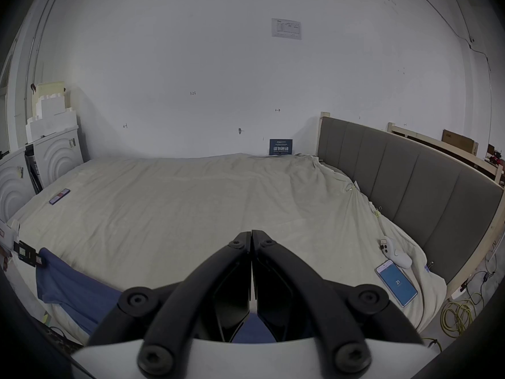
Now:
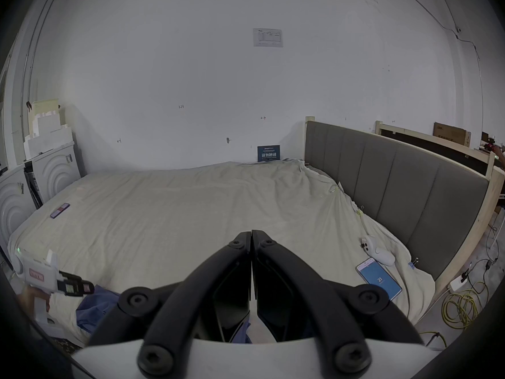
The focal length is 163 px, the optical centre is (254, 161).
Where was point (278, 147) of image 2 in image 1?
[290, 141]
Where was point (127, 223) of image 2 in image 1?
[131, 213]
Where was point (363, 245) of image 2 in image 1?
[382, 246]
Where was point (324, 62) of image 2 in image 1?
[341, 58]
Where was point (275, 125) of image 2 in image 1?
[290, 119]
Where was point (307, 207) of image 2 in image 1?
[325, 205]
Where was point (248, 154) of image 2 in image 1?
[260, 147]
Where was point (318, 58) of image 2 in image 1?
[336, 53]
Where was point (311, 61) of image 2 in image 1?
[329, 56]
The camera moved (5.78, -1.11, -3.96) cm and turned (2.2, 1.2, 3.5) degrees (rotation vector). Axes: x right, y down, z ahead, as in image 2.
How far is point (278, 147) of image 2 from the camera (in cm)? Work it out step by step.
In image 1: (290, 141)
Lens distortion: small
With the camera's turn undone = (290, 141) rotated by (-2.2, -1.2, -3.5) degrees = (285, 145)
Shift in x = 285 − 278 = 7 px, too small to triangulate
Depth by eye ≈ 128.3 cm
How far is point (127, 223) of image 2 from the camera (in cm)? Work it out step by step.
In image 1: (131, 213)
Lens distortion: too large to triangulate
Depth by eye ≈ 51.6 cm
